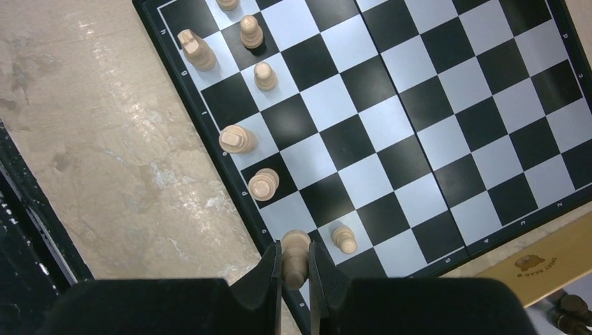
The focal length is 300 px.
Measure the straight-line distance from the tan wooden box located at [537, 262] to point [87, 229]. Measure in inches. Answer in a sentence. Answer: As the crow flies, the tan wooden box located at [537, 262] to point [87, 229] is 13.7 in.
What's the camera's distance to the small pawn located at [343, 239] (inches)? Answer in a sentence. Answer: The camera sees the small pawn located at [343, 239] at a depth of 8.1 in.
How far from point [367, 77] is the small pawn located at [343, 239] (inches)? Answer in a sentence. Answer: The Euclidean distance from the small pawn located at [343, 239] to point [367, 77] measures 4.6 in.
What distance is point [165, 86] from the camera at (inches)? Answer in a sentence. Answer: The depth of point [165, 86] is 9.1 in.
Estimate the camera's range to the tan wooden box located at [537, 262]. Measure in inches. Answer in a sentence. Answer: From the viewpoint of this photo, the tan wooden box located at [537, 262] is 9.0 in away.
